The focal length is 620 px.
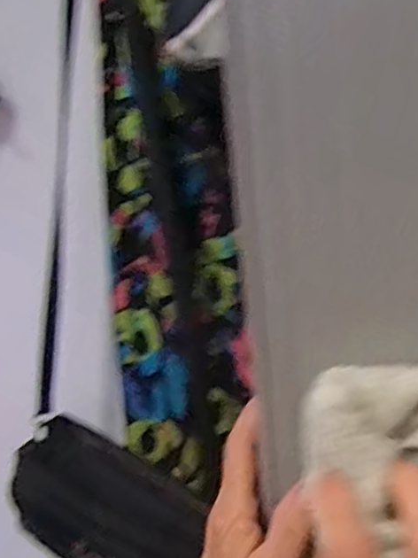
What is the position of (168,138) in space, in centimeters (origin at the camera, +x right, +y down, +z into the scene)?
(-2.6, -9.2, 40.4)

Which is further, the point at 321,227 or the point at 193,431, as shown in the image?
the point at 193,431

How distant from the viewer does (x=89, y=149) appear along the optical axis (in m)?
0.430

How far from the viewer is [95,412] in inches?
21.10

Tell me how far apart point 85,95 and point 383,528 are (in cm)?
31.5

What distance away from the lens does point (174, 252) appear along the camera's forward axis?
1.396ft

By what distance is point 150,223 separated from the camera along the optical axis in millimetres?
426

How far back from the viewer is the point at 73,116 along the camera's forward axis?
419 millimetres

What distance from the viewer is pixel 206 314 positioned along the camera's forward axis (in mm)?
442

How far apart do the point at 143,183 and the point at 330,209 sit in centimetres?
16.7

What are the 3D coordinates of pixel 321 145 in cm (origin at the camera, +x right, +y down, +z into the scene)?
(5.1, -6.1, 28.2)

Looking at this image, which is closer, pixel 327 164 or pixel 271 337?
pixel 327 164

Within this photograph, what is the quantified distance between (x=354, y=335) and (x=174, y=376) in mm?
183

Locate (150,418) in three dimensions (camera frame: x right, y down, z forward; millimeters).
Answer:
(-44, 106, 480)

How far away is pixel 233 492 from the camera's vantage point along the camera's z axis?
345 millimetres

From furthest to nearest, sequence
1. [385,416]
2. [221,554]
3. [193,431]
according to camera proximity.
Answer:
[193,431] > [221,554] > [385,416]

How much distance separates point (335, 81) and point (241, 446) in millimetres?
202

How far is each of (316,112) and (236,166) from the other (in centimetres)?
4.4

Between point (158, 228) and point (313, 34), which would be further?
point (158, 228)

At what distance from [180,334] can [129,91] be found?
6.67 inches

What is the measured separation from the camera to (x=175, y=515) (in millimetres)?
476

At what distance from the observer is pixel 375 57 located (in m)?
0.266

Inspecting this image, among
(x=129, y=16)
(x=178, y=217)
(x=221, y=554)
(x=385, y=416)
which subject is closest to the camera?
(x=385, y=416)
